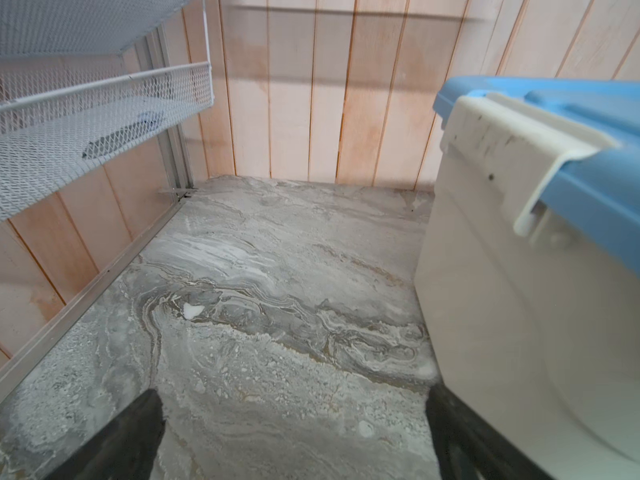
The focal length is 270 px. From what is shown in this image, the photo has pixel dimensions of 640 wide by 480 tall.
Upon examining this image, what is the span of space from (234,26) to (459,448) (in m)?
0.488

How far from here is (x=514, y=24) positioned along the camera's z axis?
0.381m

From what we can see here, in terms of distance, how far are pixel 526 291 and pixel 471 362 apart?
2.54 inches

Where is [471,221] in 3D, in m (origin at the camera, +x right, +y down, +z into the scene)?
(0.096, -0.011, 0.184)

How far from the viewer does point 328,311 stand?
0.267 meters

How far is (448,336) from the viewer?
21.2 cm

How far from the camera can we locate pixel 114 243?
14.23 inches

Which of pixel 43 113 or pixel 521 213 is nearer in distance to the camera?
pixel 521 213

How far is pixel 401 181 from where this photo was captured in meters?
0.489

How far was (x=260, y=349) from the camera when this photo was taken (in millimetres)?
229

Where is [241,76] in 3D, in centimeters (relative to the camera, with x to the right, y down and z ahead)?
(-12.6, -23.9, 41.7)

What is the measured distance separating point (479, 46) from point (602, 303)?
1.343ft

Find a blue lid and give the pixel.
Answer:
(625, 216)

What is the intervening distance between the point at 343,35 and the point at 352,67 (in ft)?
0.128

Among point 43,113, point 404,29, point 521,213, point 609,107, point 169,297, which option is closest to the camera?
point 521,213

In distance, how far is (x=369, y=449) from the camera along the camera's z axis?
0.594 feet

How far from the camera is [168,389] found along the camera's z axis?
0.194 meters

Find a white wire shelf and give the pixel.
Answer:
(42,125)

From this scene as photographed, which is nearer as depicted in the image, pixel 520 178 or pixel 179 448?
pixel 520 178
